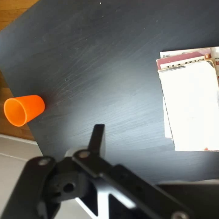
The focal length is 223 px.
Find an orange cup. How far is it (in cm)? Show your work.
Location: (31, 107)
Endpoints: (22, 96), (26, 123)
Span in pixels = √((26 − 22)² + (123 − 96)²) = 27 px
Actual span ≈ 7.4 cm
Distance = focal length × actual span ÷ span in pixels = 223 × 7.4 ÷ 27 = 61.1 cm
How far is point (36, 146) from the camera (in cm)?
131.8
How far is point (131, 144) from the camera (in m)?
0.57
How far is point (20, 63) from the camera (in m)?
0.64
